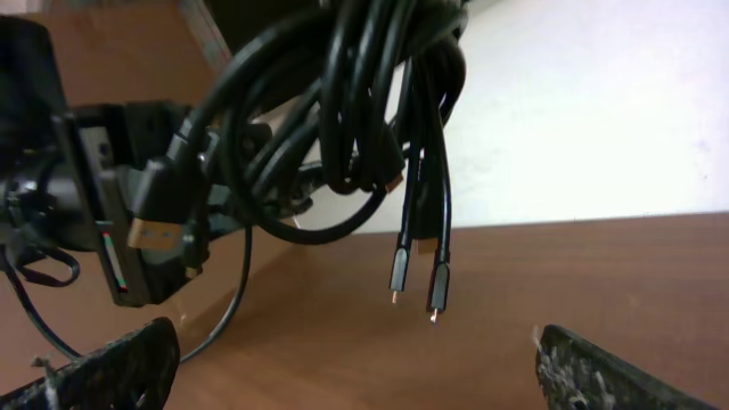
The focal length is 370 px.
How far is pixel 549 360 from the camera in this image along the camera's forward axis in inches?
3.50

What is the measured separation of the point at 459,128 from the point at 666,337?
1.417 feet

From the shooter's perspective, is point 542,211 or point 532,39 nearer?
point 532,39

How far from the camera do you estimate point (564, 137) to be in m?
0.572

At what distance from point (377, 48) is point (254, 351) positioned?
2.219ft

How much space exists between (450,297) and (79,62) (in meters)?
0.926

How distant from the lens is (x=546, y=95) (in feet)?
1.836

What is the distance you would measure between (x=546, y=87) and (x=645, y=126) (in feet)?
0.464

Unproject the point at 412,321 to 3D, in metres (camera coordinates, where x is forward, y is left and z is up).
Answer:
(0.560, -0.078, -0.178)

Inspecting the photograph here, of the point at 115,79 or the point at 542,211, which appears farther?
the point at 115,79

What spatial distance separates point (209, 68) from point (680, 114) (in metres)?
1.036

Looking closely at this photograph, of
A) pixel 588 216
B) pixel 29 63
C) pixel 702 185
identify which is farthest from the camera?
pixel 588 216

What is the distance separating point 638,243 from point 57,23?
3.852 feet

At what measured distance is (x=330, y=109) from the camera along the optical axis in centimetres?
10.6

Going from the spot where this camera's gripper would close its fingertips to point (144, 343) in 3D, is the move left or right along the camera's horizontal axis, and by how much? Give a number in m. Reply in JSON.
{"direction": "left", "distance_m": 0.047}

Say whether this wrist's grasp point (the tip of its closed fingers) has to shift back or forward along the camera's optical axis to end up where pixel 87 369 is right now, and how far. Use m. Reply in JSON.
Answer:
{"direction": "back", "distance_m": 0.029}

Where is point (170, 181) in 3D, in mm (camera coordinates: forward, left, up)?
(154, 80, 10)

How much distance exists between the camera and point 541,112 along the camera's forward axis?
22.63 inches

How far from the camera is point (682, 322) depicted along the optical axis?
1.225 ft

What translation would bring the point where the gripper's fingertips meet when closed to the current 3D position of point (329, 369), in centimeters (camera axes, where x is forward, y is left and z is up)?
(44.2, 4.6, -20.5)

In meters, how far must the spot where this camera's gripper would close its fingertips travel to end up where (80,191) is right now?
0.155

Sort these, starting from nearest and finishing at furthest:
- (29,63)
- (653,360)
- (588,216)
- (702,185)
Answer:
(29,63) → (653,360) → (702,185) → (588,216)

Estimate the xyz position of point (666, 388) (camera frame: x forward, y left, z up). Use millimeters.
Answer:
(62, -52, -31)

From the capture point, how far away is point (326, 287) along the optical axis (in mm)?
788

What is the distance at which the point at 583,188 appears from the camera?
0.591 meters

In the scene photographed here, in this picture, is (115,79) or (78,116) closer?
(78,116)

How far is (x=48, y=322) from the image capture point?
2.461 ft
